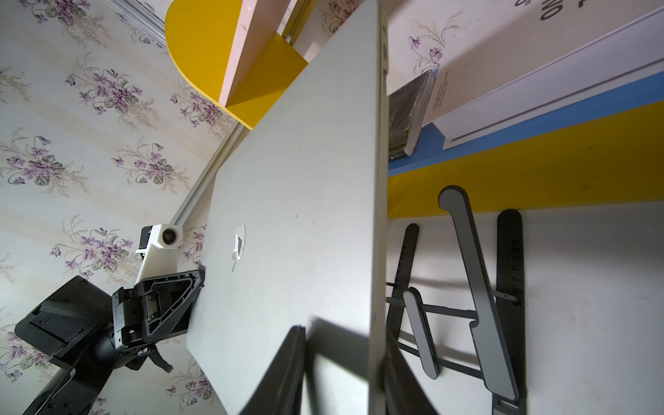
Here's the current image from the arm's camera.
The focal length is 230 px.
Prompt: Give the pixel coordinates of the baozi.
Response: Can't see any baozi

Prompt: What's the length of the vector from pixel (x=116, y=66) to pixel (x=517, y=24), in m?
Response: ~0.888 m

Prompt: Give the pixel coordinates of a laptop.
Response: (x=298, y=197)

